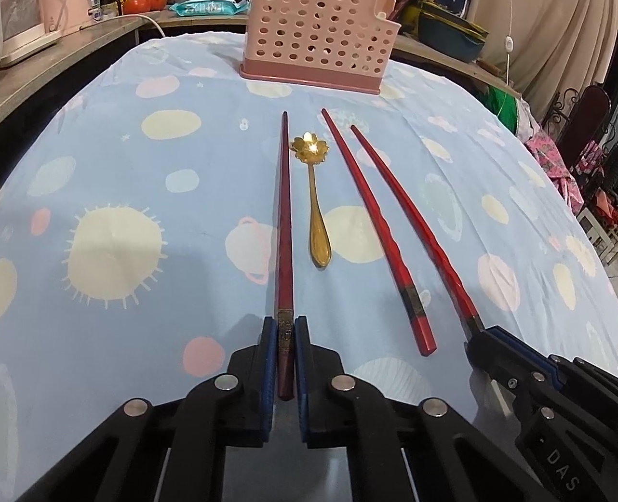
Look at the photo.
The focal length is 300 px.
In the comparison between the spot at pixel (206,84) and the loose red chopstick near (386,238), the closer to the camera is the loose red chopstick near (386,238).
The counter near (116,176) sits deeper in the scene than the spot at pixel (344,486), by 7.4 cm.
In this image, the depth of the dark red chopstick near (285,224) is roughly 17.4 cm.
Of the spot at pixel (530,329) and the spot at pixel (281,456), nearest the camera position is the spot at pixel (281,456).
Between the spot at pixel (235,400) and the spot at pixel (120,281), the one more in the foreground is the spot at pixel (235,400).
